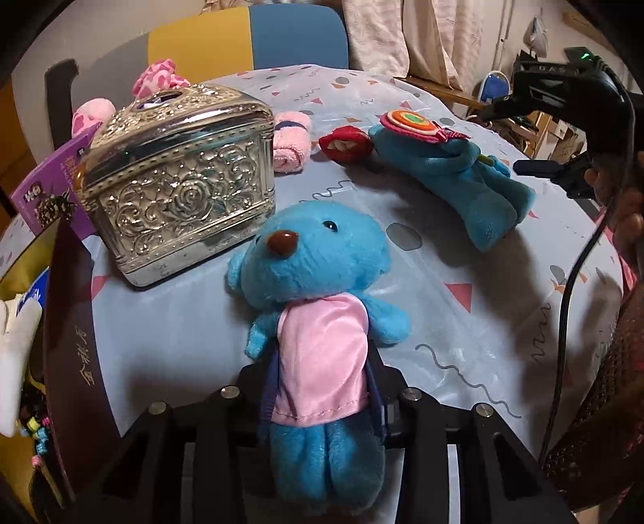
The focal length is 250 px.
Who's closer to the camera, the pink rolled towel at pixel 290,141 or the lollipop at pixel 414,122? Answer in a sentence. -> In the comparison between the pink rolled towel at pixel 290,141 and the lollipop at pixel 414,122, the closer to the camera is the lollipop.
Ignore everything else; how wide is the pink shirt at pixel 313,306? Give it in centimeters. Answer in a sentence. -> Measured across, the pink shirt at pixel 313,306 comes to 3.4 centimeters.
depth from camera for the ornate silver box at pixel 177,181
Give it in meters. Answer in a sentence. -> The depth of the ornate silver box at pixel 177,181 is 0.106 meters.
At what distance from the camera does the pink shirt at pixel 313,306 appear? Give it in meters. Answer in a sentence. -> The range from the camera to the pink shirt at pixel 313,306 is 0.100 meters.
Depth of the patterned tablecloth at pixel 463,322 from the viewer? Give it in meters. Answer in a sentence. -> Along the camera's viewing axis, the patterned tablecloth at pixel 463,322 is 0.140 meters out.
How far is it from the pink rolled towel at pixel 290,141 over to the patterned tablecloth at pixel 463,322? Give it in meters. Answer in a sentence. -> As the crow flies, the pink rolled towel at pixel 290,141 to the patterned tablecloth at pixel 463,322 is 0.214 meters.
